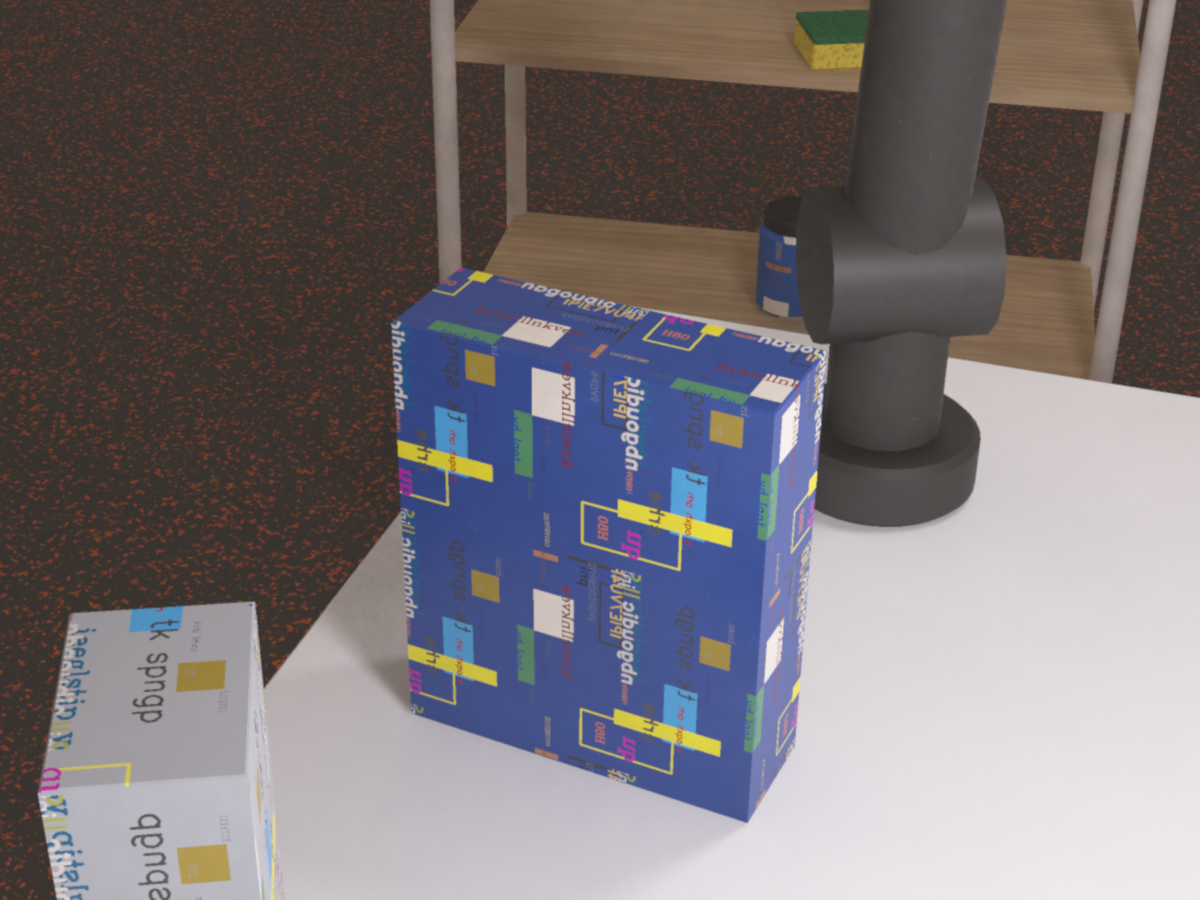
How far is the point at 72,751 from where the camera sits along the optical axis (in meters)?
0.614

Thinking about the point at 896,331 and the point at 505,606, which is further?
the point at 896,331

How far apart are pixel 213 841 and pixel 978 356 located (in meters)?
1.324

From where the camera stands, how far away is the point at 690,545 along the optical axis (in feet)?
2.486

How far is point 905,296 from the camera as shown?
0.947 metres

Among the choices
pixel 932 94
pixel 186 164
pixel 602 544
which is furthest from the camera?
pixel 186 164

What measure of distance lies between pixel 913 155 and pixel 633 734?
11.87 inches

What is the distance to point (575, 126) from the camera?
10.115 ft

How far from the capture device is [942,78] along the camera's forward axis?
34.71 inches

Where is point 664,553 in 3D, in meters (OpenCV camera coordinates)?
(0.025, 0.041, 0.765)

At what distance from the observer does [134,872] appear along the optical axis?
2.031ft

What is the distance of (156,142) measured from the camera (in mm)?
3009

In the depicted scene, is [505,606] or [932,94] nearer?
[505,606]

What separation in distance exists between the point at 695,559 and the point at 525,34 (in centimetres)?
108.3

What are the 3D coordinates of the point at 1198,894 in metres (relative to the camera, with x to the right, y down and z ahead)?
(0.239, 0.178, 0.782)

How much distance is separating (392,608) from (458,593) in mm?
125

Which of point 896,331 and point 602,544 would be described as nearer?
point 602,544

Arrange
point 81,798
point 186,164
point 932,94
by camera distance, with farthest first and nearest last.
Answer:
point 186,164 > point 932,94 > point 81,798

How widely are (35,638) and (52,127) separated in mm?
1356

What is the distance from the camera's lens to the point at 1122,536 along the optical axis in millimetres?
1003

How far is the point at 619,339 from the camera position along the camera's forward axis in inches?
29.91

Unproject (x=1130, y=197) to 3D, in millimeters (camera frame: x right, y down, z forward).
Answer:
(452, -215, 1666)

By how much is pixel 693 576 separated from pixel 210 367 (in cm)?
172.3
